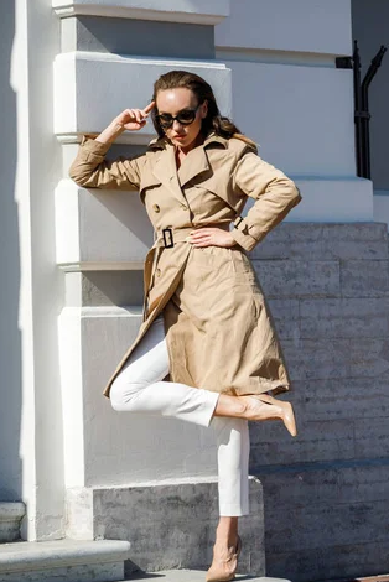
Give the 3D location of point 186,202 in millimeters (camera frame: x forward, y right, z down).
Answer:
(9010, -34, -377)

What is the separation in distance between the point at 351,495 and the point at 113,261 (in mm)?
2372

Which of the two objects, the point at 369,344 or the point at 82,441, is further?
the point at 369,344

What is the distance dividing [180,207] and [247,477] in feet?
3.88

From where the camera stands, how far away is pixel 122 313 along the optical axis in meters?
9.50

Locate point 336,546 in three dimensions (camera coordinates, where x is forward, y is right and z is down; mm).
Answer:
(11059, 740, 1334)

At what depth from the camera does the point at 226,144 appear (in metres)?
9.10

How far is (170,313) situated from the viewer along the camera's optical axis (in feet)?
29.8

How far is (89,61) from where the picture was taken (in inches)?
370

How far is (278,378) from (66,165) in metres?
1.41

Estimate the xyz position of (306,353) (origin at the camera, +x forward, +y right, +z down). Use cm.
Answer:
(1113, 59, 33)

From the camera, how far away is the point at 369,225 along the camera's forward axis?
11.4 meters

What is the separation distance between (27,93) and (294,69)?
7.87 ft

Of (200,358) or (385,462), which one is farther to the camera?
(385,462)

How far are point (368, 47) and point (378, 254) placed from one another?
1548 mm

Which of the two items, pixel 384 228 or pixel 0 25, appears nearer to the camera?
pixel 0 25

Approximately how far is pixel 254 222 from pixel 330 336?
246 centimetres

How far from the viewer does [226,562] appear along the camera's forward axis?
28.8 feet

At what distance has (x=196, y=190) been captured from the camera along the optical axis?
29.6 ft

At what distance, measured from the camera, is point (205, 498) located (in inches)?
377

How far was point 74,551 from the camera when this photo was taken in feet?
29.0
